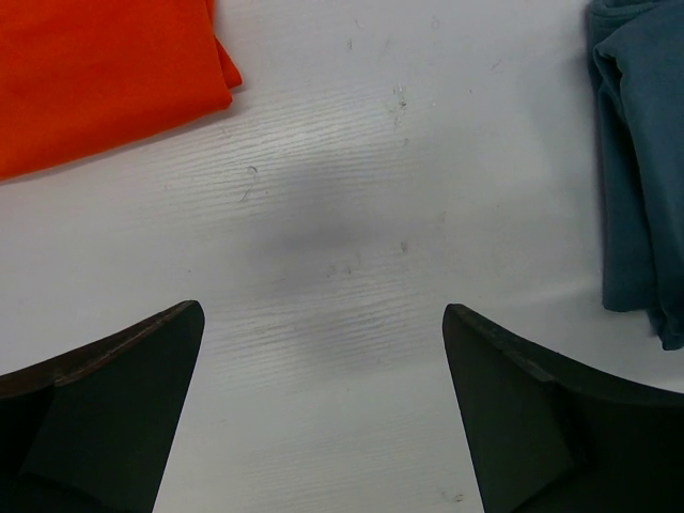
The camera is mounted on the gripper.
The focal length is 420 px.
In the gripper's forward direction, the gap from the tips to the cloth located at [100, 75] measures 12.0 cm.
With respect to the fingers, the cloth located at [100, 75] is located on the left.
